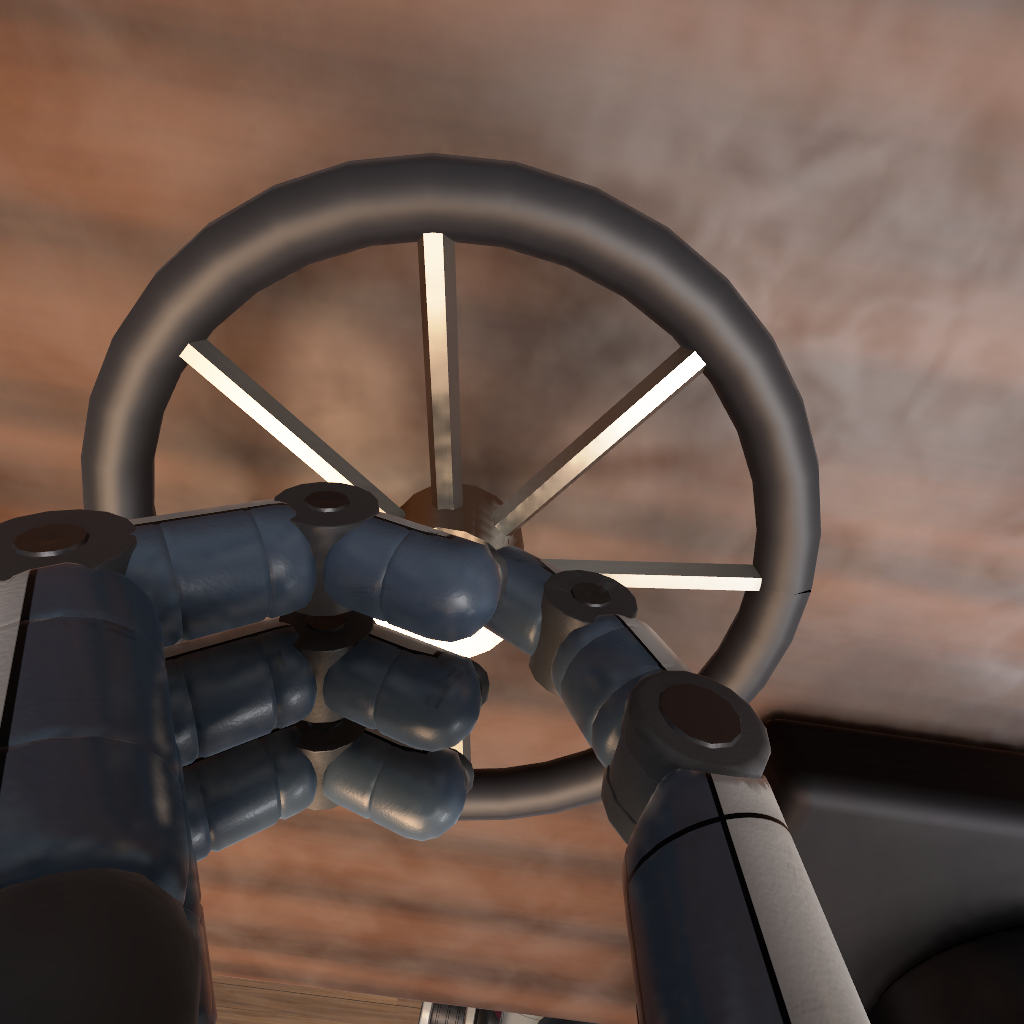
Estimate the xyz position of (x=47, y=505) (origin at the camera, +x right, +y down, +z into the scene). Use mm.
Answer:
(-172, -2, 211)

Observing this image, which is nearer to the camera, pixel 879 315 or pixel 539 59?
pixel 539 59

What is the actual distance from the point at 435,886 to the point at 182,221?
316 mm

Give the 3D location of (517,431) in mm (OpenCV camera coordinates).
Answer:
(2, -27, 192)

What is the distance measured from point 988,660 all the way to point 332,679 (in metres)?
0.26

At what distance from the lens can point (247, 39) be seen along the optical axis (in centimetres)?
14.9

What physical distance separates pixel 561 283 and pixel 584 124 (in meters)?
0.04

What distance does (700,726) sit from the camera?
0.09 meters

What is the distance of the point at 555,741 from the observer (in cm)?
25.2

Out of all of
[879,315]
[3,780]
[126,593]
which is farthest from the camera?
[879,315]

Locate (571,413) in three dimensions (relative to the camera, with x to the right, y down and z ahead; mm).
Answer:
(20, -32, 189)

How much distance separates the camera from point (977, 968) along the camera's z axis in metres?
0.22

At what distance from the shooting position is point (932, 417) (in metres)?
0.18

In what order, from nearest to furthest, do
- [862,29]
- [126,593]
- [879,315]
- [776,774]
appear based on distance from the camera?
[126,593], [862,29], [879,315], [776,774]

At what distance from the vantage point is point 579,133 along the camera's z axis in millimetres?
155

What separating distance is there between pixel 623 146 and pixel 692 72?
0.02 m

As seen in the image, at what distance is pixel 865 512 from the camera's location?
20.0cm

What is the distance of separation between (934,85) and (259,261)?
0.17 metres

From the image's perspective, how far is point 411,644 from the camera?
0.324 ft

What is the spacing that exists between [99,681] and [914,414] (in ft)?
0.72

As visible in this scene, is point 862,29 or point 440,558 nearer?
point 440,558

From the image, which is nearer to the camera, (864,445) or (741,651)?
(741,651)

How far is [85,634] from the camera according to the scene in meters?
0.06
